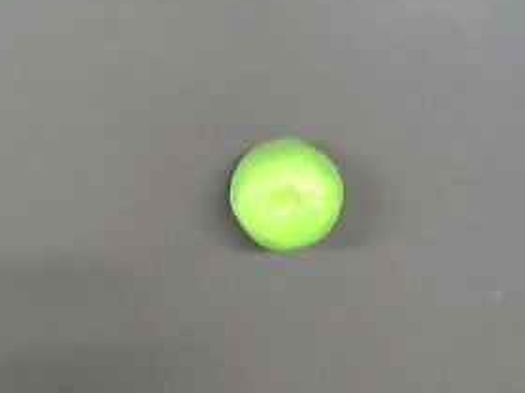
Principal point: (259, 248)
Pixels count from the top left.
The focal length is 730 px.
> How many millimeters is the apple from the camera along each axis? The axes are x right, y down, z forward; give signed x, y, z.
[17, -35, 463]
